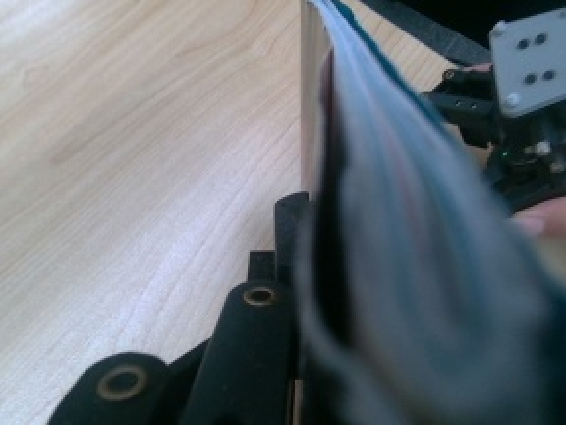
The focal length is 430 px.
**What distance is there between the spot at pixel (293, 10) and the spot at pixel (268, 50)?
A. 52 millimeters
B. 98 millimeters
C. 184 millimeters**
A. 52 millimeters

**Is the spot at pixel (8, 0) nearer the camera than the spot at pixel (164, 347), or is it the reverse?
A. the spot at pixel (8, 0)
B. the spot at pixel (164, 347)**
B. the spot at pixel (164, 347)

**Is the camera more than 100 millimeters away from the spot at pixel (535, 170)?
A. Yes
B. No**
A. Yes

